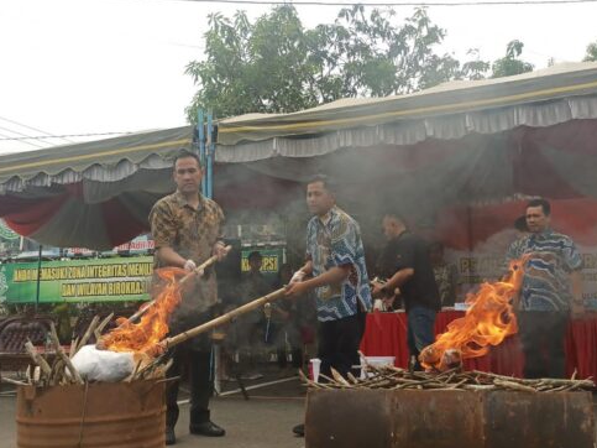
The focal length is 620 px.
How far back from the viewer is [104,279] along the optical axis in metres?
13.0

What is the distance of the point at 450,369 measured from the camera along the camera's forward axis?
281 cm

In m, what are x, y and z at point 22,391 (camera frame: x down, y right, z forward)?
(0.82, -1.34, 3.03)

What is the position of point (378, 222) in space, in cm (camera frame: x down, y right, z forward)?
(-2, 119, 924)

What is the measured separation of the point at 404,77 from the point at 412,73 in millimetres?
253

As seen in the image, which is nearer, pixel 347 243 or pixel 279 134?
pixel 347 243

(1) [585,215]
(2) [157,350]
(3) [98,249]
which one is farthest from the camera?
(3) [98,249]

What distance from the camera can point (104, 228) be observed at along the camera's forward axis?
10970 millimetres

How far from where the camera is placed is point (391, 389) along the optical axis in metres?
2.53

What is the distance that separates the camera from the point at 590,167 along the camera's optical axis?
7.74 metres

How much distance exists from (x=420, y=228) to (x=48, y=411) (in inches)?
291

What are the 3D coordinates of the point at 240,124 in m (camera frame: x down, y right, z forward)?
(-1.09, -0.64, 6.95)

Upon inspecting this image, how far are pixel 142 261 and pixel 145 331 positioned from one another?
9.46 meters

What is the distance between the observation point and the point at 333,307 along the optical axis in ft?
15.2

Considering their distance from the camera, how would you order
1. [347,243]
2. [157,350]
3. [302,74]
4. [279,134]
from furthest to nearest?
[302,74]
[279,134]
[347,243]
[157,350]

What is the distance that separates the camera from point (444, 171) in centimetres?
827

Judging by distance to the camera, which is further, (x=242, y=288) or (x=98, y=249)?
(x=98, y=249)

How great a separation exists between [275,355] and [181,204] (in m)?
6.95

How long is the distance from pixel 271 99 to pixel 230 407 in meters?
9.36

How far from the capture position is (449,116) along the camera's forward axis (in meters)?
6.10

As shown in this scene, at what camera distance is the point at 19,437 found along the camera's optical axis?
10.0ft

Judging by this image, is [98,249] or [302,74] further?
[302,74]

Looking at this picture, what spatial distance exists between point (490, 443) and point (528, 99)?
4191 millimetres
